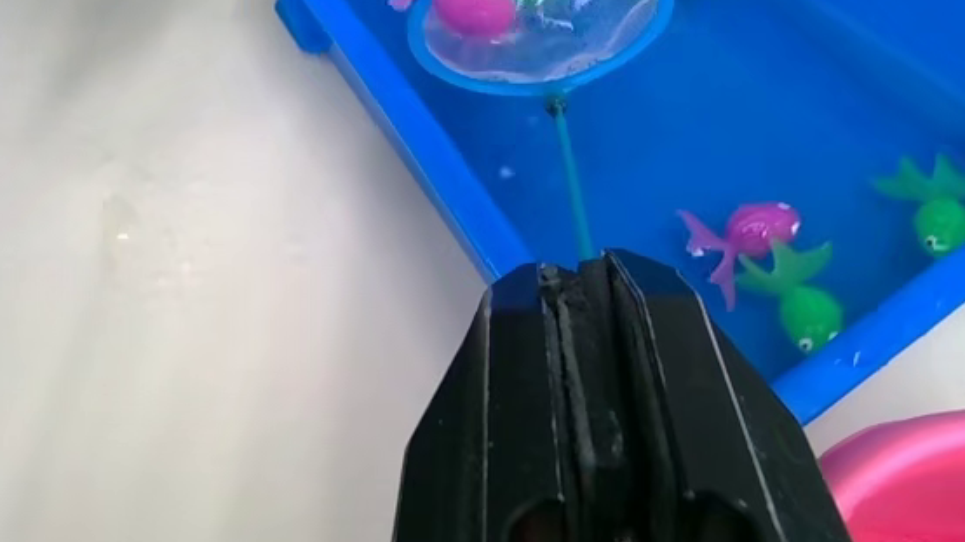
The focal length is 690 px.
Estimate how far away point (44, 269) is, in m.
0.24
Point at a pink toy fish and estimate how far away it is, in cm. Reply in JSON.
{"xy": [471, 6], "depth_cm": 20.5}
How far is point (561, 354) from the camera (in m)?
0.07
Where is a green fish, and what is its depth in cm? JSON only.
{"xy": [812, 316], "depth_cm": 19.4}
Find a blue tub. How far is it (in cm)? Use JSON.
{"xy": [812, 27], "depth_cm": 25.8}
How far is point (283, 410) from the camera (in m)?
0.21
